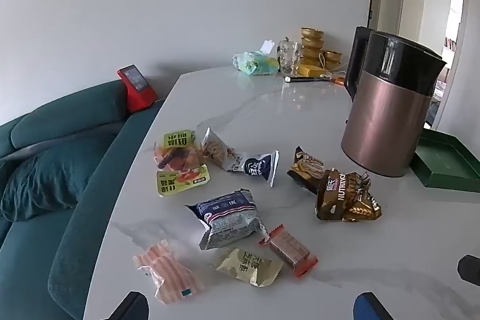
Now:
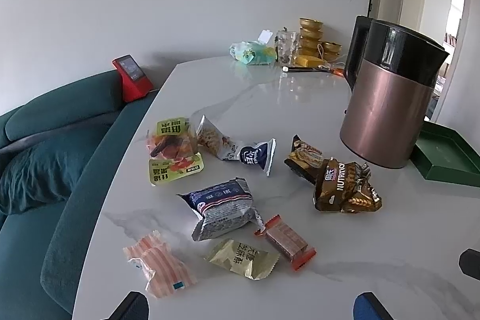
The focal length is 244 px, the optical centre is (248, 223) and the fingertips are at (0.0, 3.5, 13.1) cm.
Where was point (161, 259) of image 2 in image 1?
[170, 267]
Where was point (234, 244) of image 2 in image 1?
[240, 253]
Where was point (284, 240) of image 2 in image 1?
[287, 248]
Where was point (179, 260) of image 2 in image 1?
[186, 268]
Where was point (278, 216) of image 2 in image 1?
[282, 226]
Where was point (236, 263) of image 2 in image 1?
[241, 271]
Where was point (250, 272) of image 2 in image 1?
[255, 279]
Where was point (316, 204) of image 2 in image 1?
[318, 214]
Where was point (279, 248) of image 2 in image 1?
[282, 256]
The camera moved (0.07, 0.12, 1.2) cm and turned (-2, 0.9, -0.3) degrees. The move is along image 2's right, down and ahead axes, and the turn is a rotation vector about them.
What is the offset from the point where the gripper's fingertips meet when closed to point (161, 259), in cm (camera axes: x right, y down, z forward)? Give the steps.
Same point in image 1: (170, 267)
Lens distortion: small
Without the rotation = (170, 267) rotated by (2, -0.9, 0.3) degrees = (166, 258)
Disparity in x = 166 - 161 = 5 px, too small to triangulate
Estimated depth: about 21.5 cm
Right of the camera: about -8.0 cm
Down from the camera: about 3.3 cm
Offset = (right, down, depth) - fingertips = (-8.0, 3.3, 21.5) - (0.0, 3.5, 13.1) = (-8.0, -0.2, 8.4) cm
Is that point where the fingertips would close? no
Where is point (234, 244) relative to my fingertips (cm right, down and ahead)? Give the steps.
Same point in image 1: (240, 253)
Lens distortion: small
Without the rotation = (240, 253) rotated by (2, -0.9, 0.3) degrees = (236, 244)
Disparity in x = 236 - 234 = 2 px, too small to triangulate
Estimated depth: about 22.8 cm
Right of the camera = (x - centre x) * depth / focal length = (234 - 248) * 22.8 / 244 = -1.3 cm
Down from the camera = (y - centre y) * depth / focal length = (244 - 223) * 22.8 / 244 = 2.0 cm
Offset = (right, down, depth) - fingertips = (-1.3, 2.0, 22.8) - (0.0, 3.5, 13.1) = (-1.3, -1.5, 9.7) cm
Is that point where the fingertips would close? no
